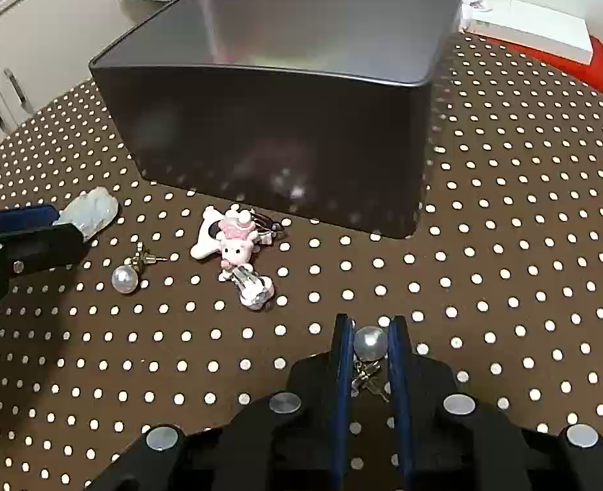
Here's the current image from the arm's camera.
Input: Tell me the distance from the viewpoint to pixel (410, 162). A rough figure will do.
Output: Roughly 12 centimetres.
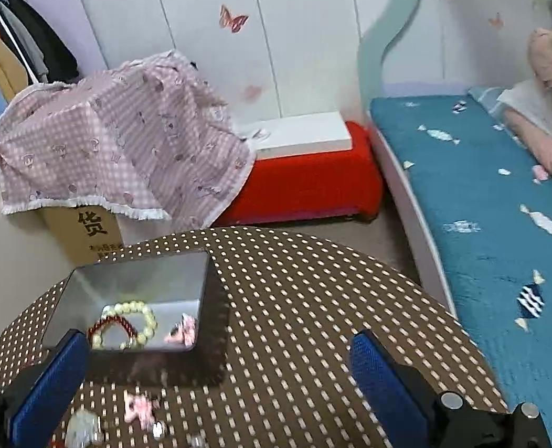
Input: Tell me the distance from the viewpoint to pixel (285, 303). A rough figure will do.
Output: Roughly 29 centimetres.
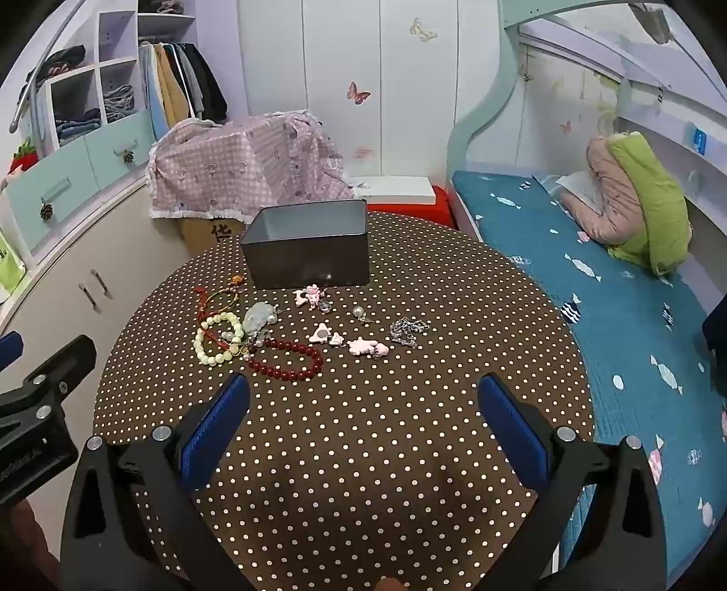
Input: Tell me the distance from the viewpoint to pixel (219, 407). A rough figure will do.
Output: Roughly 8 centimetres.
